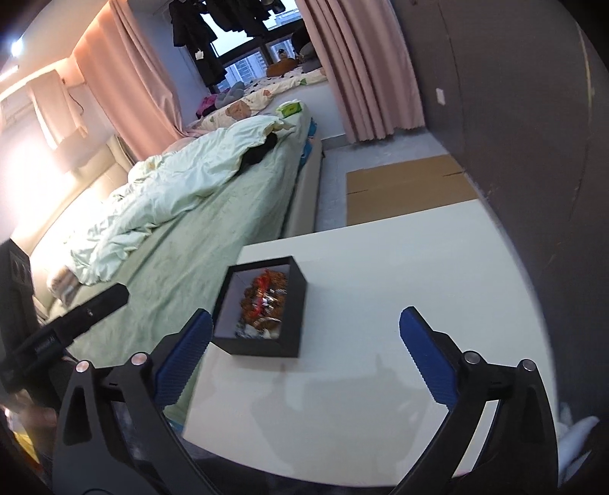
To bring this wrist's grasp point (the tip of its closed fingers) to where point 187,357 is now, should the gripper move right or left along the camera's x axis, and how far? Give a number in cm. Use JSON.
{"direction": "left", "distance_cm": 4.9}

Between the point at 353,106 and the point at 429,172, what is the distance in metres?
0.70

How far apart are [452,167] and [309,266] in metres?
1.19

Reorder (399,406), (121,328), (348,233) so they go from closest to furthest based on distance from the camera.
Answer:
(399,406) < (348,233) < (121,328)

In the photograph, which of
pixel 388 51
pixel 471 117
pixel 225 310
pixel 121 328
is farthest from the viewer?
pixel 388 51

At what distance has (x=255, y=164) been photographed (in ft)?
2.65

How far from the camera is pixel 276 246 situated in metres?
0.42

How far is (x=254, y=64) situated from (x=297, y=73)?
0.89 metres

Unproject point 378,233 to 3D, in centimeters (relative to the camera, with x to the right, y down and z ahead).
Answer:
(11.3, -1.7, 35.1)

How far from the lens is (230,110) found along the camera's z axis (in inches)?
63.27

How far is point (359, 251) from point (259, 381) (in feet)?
0.75

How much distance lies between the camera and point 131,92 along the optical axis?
1.32 metres

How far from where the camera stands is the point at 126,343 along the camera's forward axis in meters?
0.37

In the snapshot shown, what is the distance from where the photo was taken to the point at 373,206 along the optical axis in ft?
3.62

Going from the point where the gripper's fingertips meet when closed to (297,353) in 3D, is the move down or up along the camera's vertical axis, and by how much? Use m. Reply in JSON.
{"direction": "down", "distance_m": 0.093}

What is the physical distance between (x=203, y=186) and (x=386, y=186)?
35.98 inches

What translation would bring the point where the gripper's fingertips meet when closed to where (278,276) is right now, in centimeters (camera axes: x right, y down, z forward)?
(-3.6, 0.5, 16.9)

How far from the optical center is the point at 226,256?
0.46 m

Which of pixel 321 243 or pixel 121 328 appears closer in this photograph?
pixel 321 243

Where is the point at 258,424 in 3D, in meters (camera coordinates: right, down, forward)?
(-0.053, 0.206, 0.205)

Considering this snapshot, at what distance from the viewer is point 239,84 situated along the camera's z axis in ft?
6.32

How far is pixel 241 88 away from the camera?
1.92 meters

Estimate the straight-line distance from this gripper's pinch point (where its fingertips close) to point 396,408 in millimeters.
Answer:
159

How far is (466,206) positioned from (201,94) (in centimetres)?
286.4

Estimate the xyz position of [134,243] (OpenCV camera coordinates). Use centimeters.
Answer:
(-67.3, -0.1, 74.7)

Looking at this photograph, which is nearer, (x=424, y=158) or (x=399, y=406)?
(x=399, y=406)

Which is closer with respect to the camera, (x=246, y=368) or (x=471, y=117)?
(x=246, y=368)
